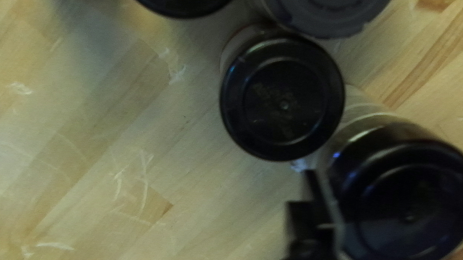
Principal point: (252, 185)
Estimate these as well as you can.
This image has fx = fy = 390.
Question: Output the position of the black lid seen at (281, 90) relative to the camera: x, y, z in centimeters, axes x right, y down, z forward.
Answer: (1.0, -3.3, 13.4)

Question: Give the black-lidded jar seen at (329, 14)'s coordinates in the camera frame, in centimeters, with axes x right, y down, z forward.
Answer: (2.3, -5.3, 12.0)

